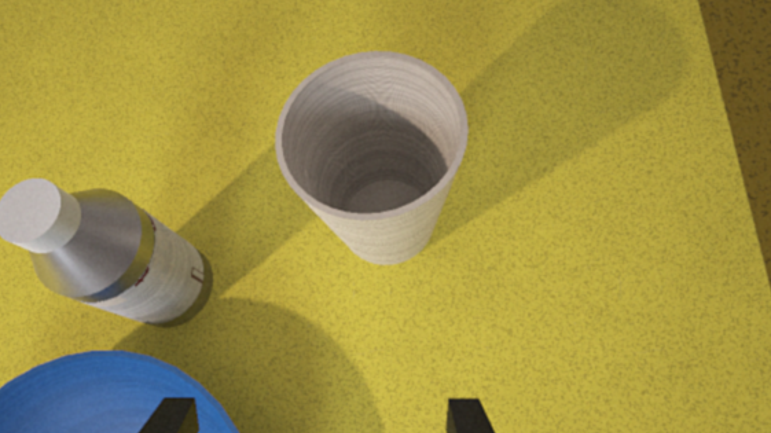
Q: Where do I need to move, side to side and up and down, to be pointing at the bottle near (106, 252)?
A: Left: 0.110 m and up: 0.001 m
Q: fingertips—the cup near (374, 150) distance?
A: 0.205 m
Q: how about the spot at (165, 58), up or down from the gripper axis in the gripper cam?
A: Up
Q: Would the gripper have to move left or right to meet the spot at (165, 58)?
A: Left
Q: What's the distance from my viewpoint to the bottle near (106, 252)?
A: 0.228 m
